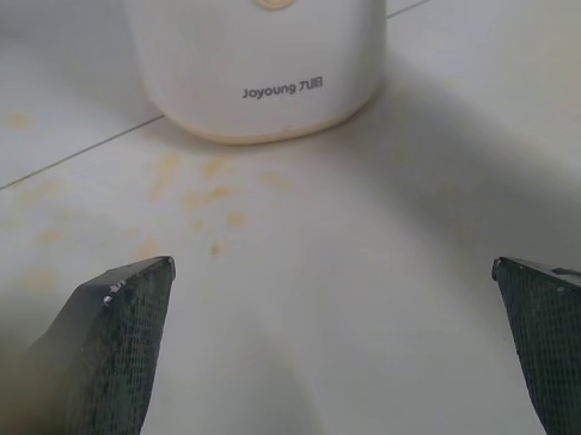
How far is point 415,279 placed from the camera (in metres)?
0.177

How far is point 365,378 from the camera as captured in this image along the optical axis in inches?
5.97

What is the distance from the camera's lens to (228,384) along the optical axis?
6.02 inches

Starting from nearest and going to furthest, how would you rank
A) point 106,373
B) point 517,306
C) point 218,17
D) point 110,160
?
point 106,373
point 517,306
point 218,17
point 110,160

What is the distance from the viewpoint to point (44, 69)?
1.021 feet

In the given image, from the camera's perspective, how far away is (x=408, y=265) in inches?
7.16

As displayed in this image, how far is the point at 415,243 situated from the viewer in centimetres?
19.1

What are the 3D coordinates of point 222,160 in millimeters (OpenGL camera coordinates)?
(-34, 29, -241)

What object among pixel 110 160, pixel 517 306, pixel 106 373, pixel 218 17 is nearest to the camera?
pixel 106 373

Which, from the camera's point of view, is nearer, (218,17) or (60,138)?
(218,17)

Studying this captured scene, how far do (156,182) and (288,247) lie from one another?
82mm

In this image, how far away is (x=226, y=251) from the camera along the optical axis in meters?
0.198

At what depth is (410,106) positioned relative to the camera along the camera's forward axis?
0.258 m

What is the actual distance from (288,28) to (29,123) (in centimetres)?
16.7

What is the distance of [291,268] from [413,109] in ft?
0.404

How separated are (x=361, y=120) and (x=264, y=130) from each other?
0.053 m

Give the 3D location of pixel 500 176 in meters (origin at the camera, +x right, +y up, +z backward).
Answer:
(0.096, 0.019, -0.218)

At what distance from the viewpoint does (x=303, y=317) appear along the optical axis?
0.555 feet

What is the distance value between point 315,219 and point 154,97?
4.42 inches

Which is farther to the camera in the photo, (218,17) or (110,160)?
(110,160)

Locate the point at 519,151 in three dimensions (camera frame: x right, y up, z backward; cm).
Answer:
(11.1, 3.2, -23.0)

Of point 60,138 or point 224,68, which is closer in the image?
point 224,68

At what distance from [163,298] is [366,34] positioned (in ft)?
0.597
